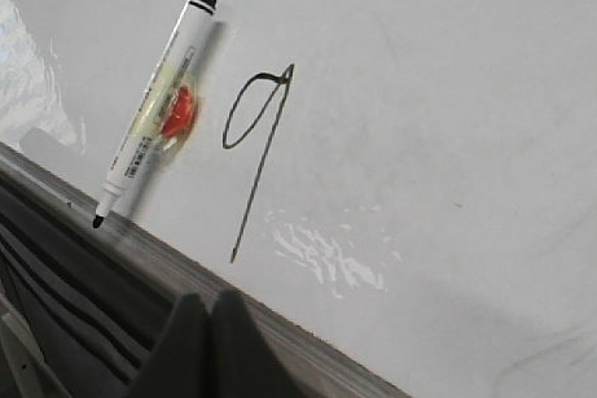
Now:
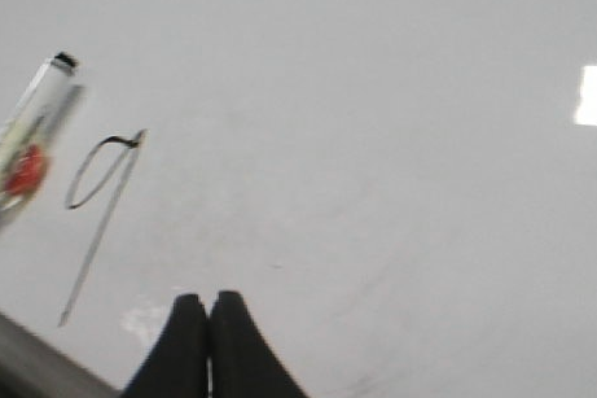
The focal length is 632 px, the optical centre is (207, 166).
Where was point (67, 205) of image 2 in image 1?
[223, 145]
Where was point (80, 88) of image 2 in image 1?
[222, 25]
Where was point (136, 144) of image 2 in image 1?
[286, 80]
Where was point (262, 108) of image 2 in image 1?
[426, 32]
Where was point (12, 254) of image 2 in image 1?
[175, 194]
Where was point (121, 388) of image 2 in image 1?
[298, 323]
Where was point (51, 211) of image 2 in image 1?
[207, 152]
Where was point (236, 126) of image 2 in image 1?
[397, 54]
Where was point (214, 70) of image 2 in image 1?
out of view
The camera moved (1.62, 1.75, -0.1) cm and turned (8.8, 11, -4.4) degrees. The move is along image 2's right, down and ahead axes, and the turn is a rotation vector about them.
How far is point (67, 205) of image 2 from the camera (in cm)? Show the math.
Same point in image 1: (223, 145)
Lens distortion: small
Corrected for the turn = (223, 145) rotated by (-8.8, -11, 4.4) degrees = (98, 240)
Shift in y = 240 − 205 = 35 px
Pixels from centre = 240 − 166 = 74 px
Depth = (focal length × move down − pixels from centre × move ahead) ÷ shift = (632 × 1.75 − 74 × (-0.1)) ÷ 35 = (1106 − (-7.4)) ÷ 35 = 1113.4 ÷ 35 = 31.8 cm
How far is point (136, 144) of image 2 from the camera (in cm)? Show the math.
Same point in image 1: (286, 80)
Lens distortion: small
Corrected for the turn = (286, 80) rotated by (-8.8, -11, 4.4) degrees = (166, 180)
Shift in y = 180 − 144 = 36 px
Pixels from centre = 180 − 166 = 14 px
Depth = (focal length × move down − pixels from centre × move ahead) ÷ shift = (632 × 1.75 − 14 × (-0.1)) ÷ 36 = (1106 − (-1.4)) ÷ 36 = 1107.4 ÷ 36 = 30.8 cm
